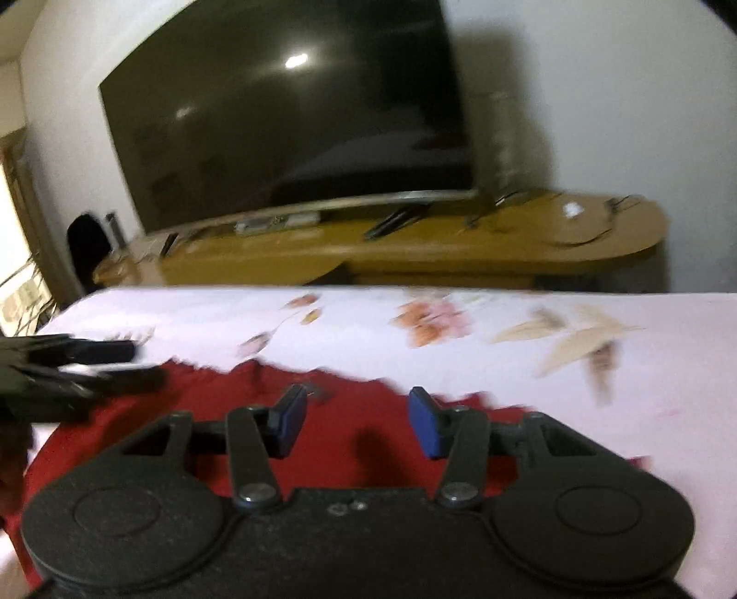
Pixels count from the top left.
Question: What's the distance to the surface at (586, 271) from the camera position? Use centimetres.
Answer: 49.1

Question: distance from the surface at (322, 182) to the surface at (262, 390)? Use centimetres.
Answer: 63.1

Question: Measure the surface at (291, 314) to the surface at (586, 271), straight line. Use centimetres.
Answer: 48.3

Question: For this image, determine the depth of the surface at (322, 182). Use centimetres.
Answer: 76.2

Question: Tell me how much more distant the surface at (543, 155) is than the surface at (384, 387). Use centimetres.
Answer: 53.0

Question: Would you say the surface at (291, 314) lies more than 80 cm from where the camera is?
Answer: no

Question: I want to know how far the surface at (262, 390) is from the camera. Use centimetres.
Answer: 25.4

